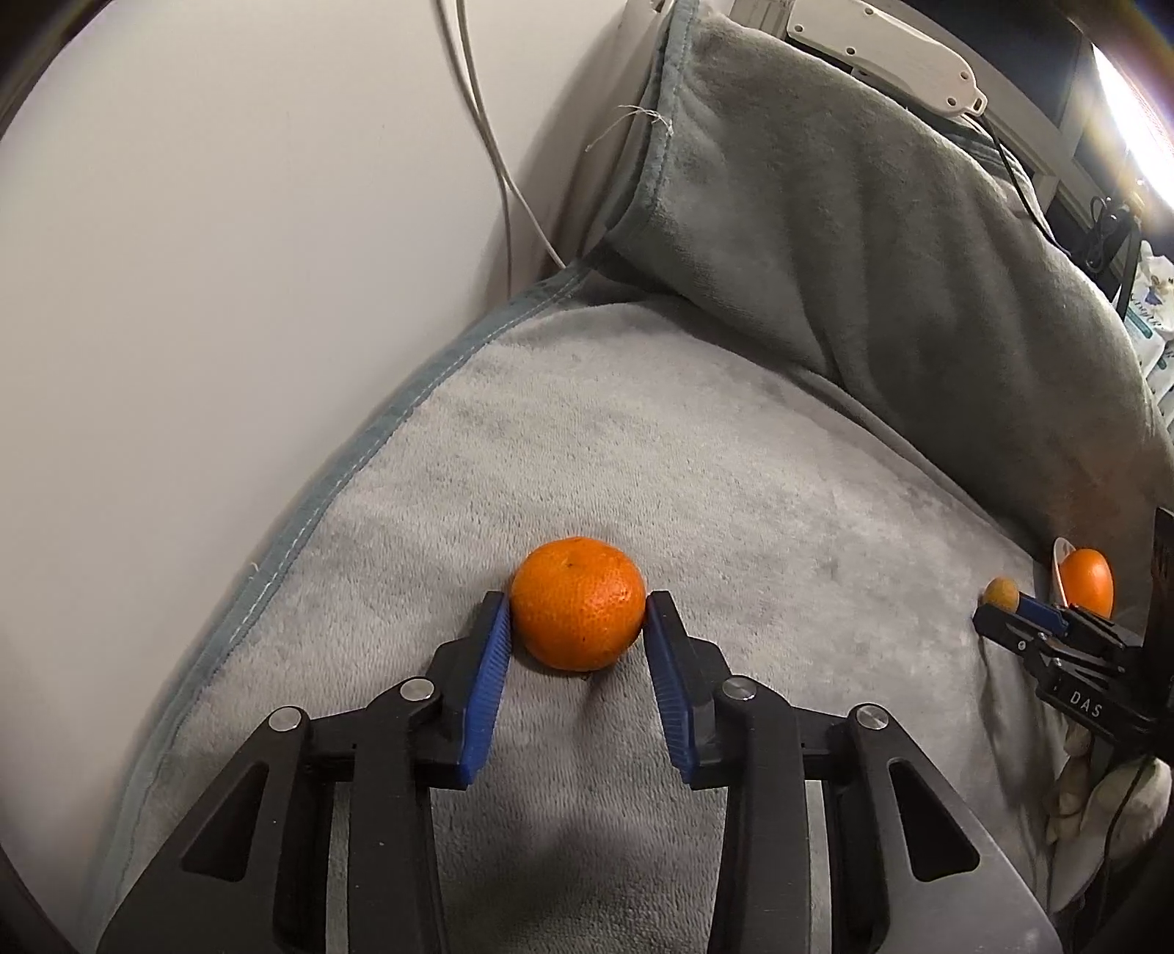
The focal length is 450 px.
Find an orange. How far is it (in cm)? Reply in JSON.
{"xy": [577, 594], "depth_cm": 10.6}
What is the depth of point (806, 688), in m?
0.131
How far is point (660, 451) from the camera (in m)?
0.182
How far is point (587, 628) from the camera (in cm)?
10.4
